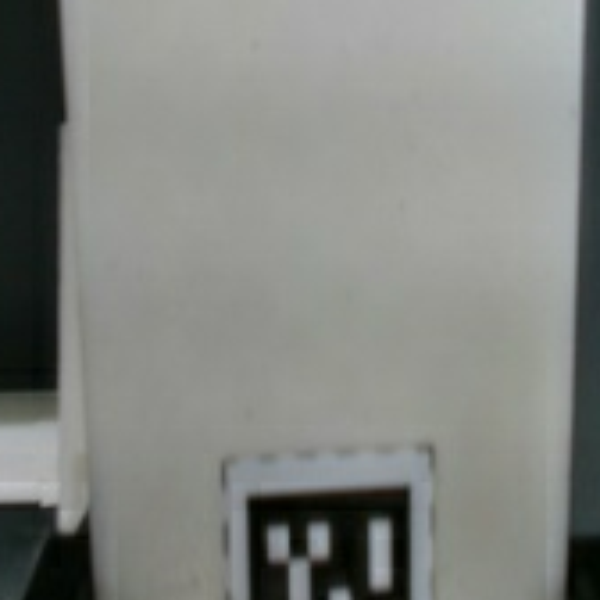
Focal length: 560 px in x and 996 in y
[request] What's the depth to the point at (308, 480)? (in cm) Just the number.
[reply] 7.1
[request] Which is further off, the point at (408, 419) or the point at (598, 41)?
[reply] point at (598, 41)
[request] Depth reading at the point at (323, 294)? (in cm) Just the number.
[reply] 6.9
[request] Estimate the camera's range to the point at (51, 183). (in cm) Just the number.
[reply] 26.8
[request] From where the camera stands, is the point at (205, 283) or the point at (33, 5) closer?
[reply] point at (205, 283)
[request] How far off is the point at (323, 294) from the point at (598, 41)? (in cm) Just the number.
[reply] 23.8
